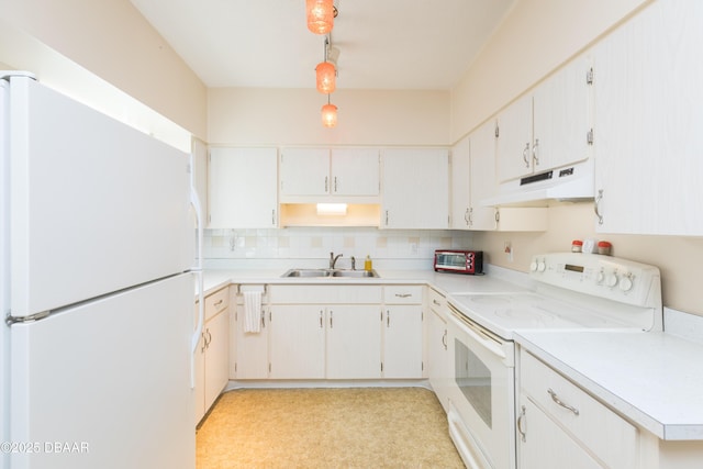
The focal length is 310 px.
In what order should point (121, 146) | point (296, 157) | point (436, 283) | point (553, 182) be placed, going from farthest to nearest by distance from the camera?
point (296, 157)
point (436, 283)
point (553, 182)
point (121, 146)

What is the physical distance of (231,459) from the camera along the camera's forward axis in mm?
1797

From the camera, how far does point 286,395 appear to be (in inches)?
97.9

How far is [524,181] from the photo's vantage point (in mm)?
1704

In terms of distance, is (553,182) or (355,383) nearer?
(553,182)

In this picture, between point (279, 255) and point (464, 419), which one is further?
point (279, 255)

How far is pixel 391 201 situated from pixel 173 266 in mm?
2019

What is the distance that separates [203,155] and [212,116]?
37 cm

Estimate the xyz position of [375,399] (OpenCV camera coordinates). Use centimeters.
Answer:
(18, 128, 244)

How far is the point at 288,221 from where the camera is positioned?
3.07m

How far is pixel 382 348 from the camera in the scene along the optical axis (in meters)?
2.59

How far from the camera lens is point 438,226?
9.50ft

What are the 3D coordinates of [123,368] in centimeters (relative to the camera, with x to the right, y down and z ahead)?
(-67, 39, 92)

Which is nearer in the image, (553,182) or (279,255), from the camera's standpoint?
(553,182)

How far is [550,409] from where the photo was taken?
3.48ft

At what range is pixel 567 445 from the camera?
97 centimetres

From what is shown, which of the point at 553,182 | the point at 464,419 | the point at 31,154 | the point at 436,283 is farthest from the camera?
the point at 436,283

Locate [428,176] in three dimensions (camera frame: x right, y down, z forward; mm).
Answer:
(714, -536, 2893)

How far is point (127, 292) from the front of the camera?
944 millimetres

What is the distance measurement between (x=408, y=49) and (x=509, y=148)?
3.36ft

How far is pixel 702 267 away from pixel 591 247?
0.45m

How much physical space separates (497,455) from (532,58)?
6.35ft

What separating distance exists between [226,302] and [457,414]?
1.82 metres
